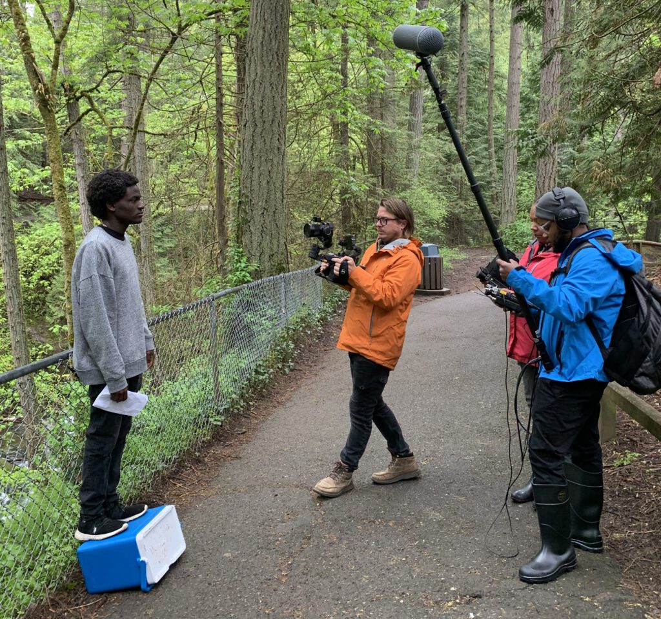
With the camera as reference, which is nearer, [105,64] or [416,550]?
[416,550]

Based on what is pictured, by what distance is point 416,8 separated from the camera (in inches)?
388

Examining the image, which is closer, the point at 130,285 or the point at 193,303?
the point at 130,285

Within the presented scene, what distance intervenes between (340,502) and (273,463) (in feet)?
3.41

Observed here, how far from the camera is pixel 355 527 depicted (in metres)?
3.57

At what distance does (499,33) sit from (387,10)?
23281mm

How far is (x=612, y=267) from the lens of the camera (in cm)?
268

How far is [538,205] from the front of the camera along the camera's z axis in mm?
3051

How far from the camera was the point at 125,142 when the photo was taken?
50.6 feet

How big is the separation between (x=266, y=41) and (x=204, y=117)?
398 cm

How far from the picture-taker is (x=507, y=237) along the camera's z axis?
77.2ft

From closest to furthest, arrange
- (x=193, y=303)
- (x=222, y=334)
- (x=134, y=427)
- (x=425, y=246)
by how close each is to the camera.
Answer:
1. (x=134, y=427)
2. (x=193, y=303)
3. (x=222, y=334)
4. (x=425, y=246)

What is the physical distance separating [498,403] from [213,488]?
10.8 feet

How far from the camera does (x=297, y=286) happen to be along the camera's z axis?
9141 millimetres

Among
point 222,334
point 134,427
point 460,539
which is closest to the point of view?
point 460,539

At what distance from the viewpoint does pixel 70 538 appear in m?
3.21

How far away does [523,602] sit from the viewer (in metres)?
2.71

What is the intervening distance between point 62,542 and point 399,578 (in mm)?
1969

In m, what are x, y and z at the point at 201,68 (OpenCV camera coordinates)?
(-3.22, -6.01, 13.33)

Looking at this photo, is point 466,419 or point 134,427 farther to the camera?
point 466,419

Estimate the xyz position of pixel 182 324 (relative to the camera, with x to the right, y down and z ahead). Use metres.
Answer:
(-1.40, 0.14, 5.06)

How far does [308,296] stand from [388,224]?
6253 millimetres

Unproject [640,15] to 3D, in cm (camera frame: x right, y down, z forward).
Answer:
(337, -319, 581)
